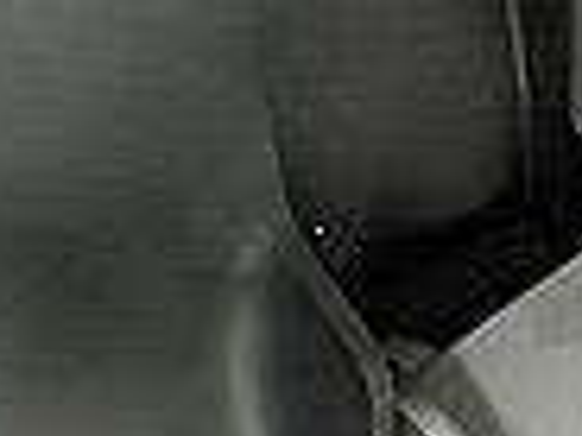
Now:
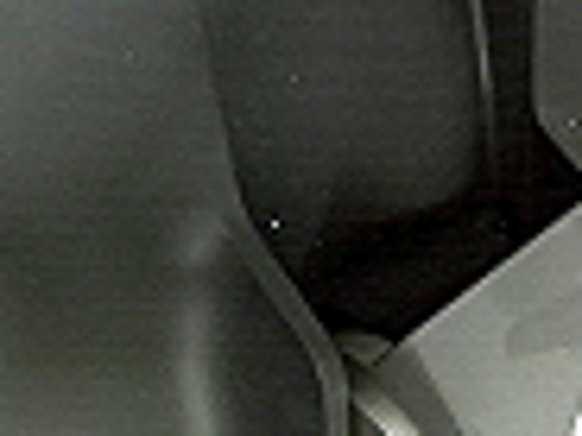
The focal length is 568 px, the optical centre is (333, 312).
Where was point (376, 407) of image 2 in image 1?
[421, 413]
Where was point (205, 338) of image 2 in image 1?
[254, 344]
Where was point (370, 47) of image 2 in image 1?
[410, 57]
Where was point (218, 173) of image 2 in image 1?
[267, 184]
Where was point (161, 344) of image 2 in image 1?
[211, 350]
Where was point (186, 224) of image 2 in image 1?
[237, 234]
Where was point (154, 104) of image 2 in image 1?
[209, 118]
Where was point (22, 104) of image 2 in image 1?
[87, 120]
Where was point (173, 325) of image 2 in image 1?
[224, 332]
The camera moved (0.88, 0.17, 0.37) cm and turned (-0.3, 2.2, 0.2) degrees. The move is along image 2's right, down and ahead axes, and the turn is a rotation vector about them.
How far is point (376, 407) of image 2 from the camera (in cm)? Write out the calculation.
In image 1: (421, 413)
Lens distortion: small
Corrected for the turn = (421, 413) rotated by (0.3, -2.2, -0.2) degrees = (399, 409)
Disparity in x = 399 − 376 = 23 px
Pixels from centre = 399 − 333 = 66 px
Depth = (focal length × move right − pixels from centre × move ahead) ÷ disparity = (568 × 0.88 − 66 × 0.37) ÷ 23 = (499.84 − 24.42) ÷ 23 = 475.42 ÷ 23 = 20.7 cm
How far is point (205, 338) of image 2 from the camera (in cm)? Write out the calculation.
In image 1: (254, 344)
Lens distortion: small
Corrected for the turn = (254, 344) rotated by (0.3, -2.2, -0.2) degrees = (232, 342)
Disparity in x = 232 − 205 = 27 px
Pixels from centre = 232 − 333 = -101 px
Depth = (focal length × move right − pixels from centre × move ahead) ÷ disparity = (568 × 0.88 − (-101) × 0.37) ÷ 27 = (499.84 − (-37.37)) ÷ 27 = 537.21 ÷ 27 = 19.9 cm
